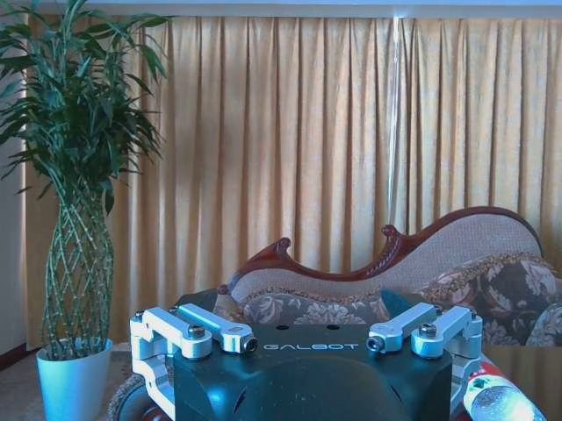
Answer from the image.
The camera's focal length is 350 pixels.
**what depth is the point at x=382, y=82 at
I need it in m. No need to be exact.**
2.3 m

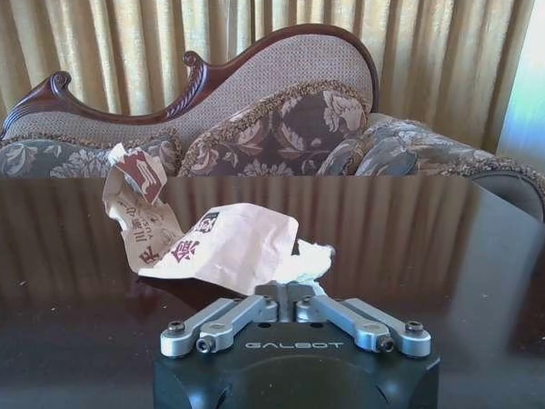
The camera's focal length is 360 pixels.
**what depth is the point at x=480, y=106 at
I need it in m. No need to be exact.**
2.2 m

